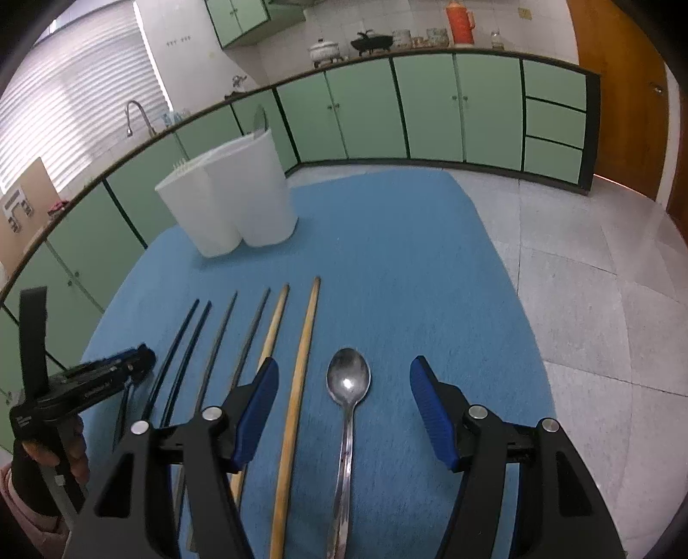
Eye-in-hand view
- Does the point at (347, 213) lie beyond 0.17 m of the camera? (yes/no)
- yes
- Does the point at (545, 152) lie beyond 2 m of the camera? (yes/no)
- no
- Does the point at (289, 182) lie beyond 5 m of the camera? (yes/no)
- no
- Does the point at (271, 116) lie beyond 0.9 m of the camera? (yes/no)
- yes
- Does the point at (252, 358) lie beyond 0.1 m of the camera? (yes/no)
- yes
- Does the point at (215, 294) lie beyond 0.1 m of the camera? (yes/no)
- yes
